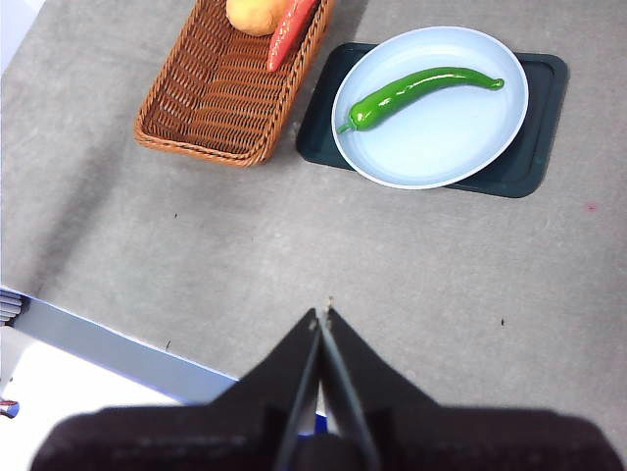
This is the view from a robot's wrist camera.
How far does pixel x=470, y=123 sit from the plate at x=460, y=147?
A: 50 mm
B: 29 mm

B

the depth at the plate at x=460, y=147?
A: 452 mm
B: 874 mm

A

Which is closest to the camera between the pepper at x=416, y=93 and pixel x=591, y=433?
A: the pepper at x=416, y=93
B: pixel x=591, y=433

B

From where this photo was taken, how far away is pixel x=250, y=144?
A: 1021 mm
B: 531 mm

B

What depth would a depth sensor at the camera report for pixel x=470, y=123?
A: 458 mm
B: 232 mm

A

Find the distance between the pepper at x=416, y=93 and pixel x=463, y=160.
A: 154 mm
B: 90 mm

B

